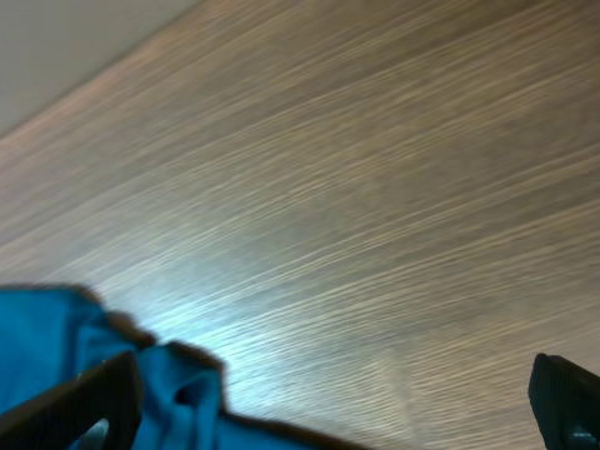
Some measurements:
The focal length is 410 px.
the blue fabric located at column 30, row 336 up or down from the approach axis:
down
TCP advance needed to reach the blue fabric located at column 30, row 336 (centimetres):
16.6
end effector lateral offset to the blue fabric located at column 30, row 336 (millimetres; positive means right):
-238
